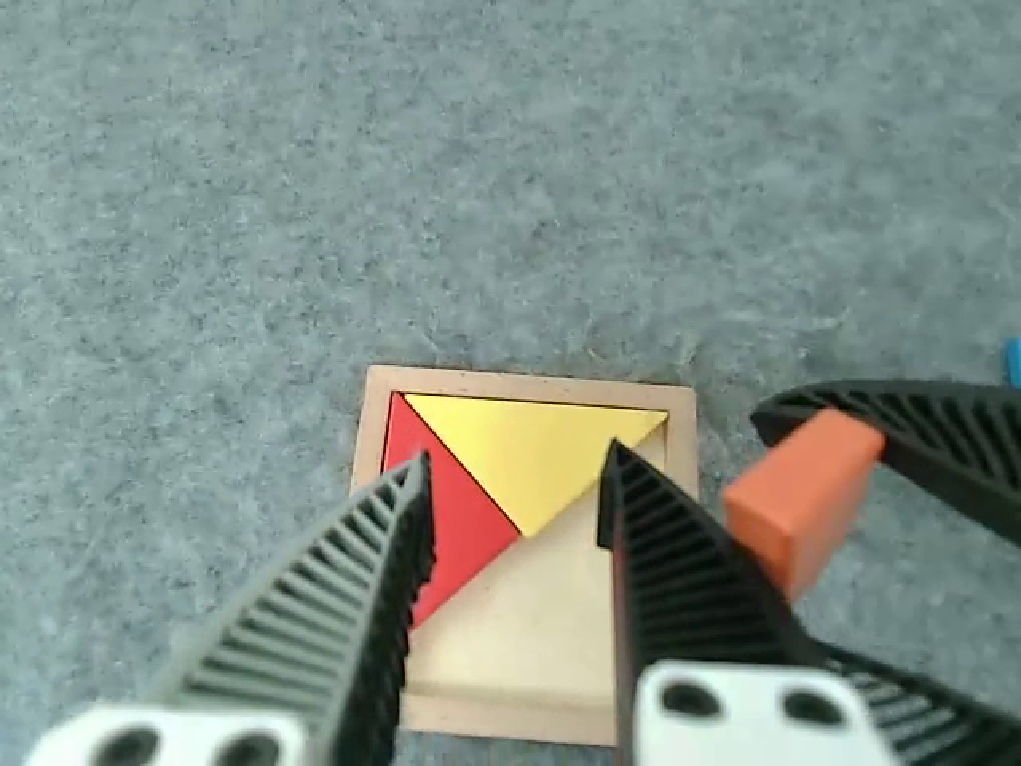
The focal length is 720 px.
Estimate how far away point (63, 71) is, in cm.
32.3
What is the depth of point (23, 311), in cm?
28.1
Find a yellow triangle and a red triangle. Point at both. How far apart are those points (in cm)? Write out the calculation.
Yellow triangle: at (533, 454), depth: about 25.4 cm
Red triangle: at (473, 527), depth: about 24.3 cm
Difference across the image: about 3.2 cm
Depth difference = 25.4 - 24.3 = 1.1 cm
Total distance = sqrt(difference across the image^2 + depth difference^2) = sqrt(3.2^2 + 1.1^2) = 3.4 cm
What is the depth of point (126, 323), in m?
0.280
